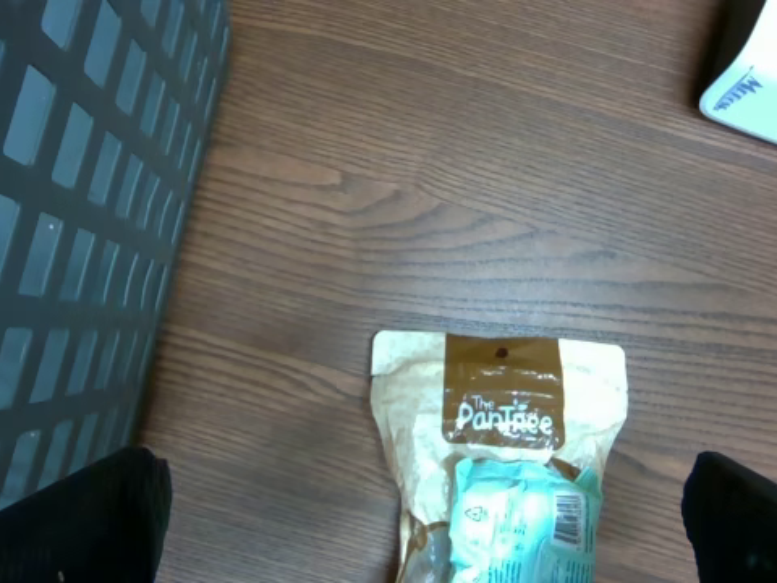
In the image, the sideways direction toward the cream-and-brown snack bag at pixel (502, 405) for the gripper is right.
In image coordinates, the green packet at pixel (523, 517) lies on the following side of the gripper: right.
